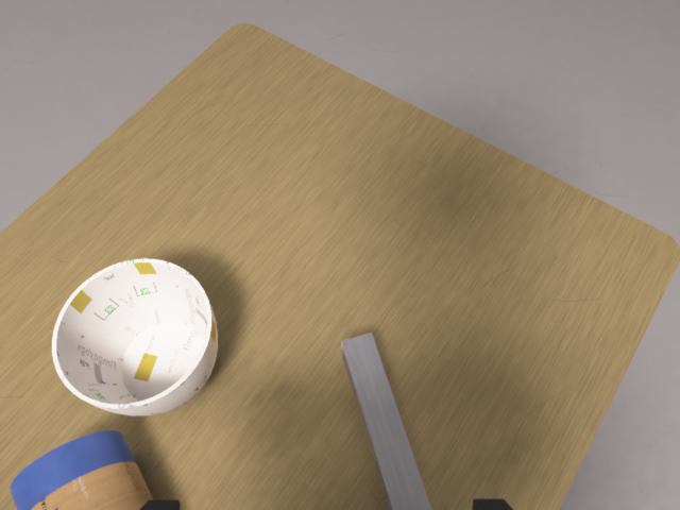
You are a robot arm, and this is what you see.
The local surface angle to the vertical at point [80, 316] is 5 degrees.
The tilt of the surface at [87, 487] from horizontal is 24 degrees.
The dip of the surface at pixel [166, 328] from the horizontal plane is 1 degree.
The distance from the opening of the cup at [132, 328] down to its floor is 47 mm.
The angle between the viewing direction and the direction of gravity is 28 degrees.
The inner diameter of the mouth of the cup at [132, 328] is 63 mm.
